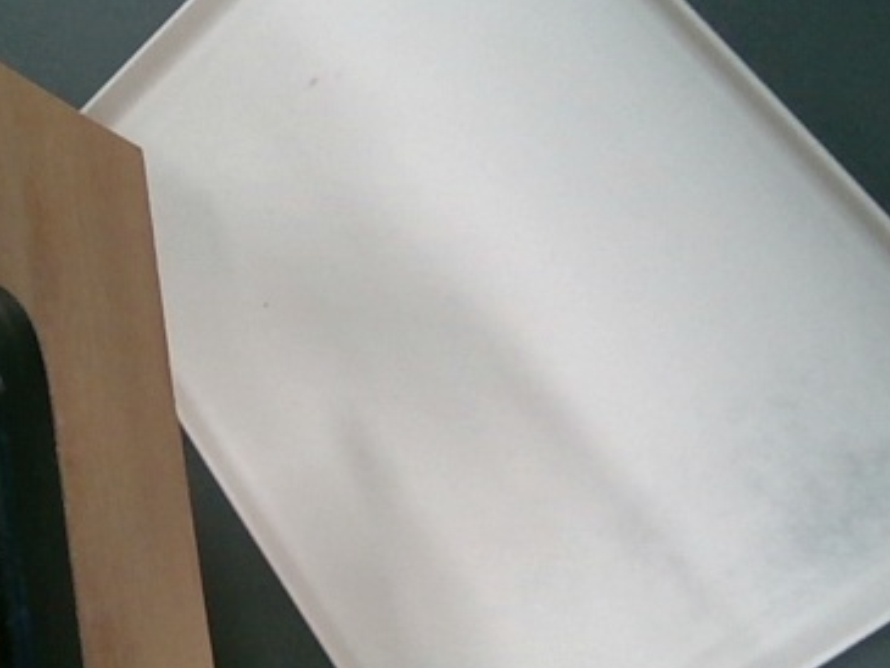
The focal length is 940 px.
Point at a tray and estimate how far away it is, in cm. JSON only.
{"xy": [588, 408], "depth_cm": 36.9}
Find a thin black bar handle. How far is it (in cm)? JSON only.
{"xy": [30, 598], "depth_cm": 12.5}
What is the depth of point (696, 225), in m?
0.359
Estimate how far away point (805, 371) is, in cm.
34.3
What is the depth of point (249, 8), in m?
0.432
